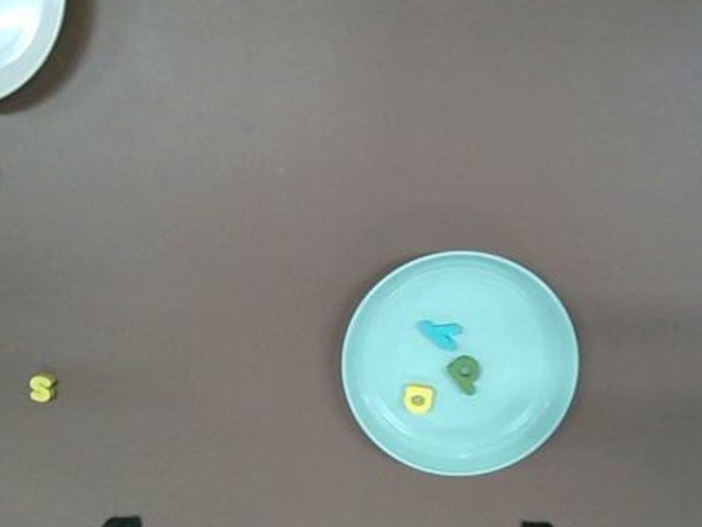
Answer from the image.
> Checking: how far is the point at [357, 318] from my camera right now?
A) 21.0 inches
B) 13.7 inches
A
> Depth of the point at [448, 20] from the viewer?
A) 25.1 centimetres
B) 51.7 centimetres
B
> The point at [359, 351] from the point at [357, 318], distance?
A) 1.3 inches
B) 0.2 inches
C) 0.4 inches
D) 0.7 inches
A
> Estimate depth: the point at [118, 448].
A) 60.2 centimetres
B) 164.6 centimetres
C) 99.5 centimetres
A
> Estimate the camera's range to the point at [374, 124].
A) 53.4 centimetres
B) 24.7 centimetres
A
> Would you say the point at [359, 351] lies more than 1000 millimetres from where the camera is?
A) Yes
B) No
B
